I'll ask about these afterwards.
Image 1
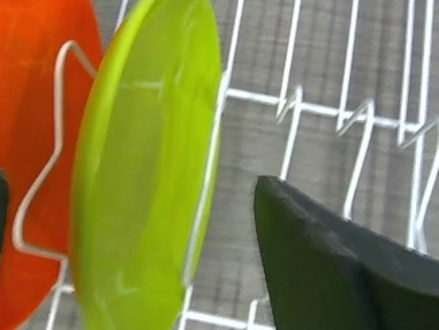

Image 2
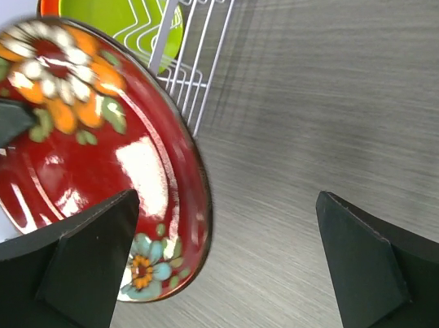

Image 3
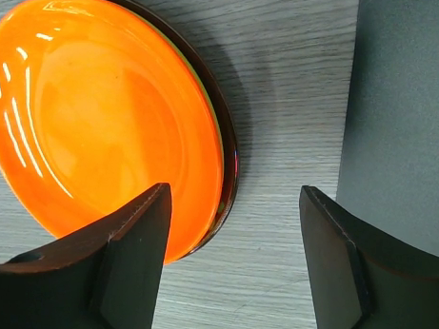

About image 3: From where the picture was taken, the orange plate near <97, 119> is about 21 cm away.
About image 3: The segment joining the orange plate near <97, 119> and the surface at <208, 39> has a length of 8 cm.
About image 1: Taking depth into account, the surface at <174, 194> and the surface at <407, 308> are 14 cm apart.
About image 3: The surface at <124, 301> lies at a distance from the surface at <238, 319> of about 18 cm.
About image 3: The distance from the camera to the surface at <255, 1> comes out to 17 cm.
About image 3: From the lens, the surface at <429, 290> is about 5 cm away.
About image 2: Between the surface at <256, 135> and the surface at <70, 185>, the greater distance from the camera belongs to the surface at <256, 135>.
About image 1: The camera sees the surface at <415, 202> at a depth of 30 cm.
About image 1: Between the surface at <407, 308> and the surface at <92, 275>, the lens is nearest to the surface at <407, 308>.
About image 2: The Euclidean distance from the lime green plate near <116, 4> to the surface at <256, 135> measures 23 cm.
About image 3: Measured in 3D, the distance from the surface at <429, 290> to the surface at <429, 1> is 14 cm.
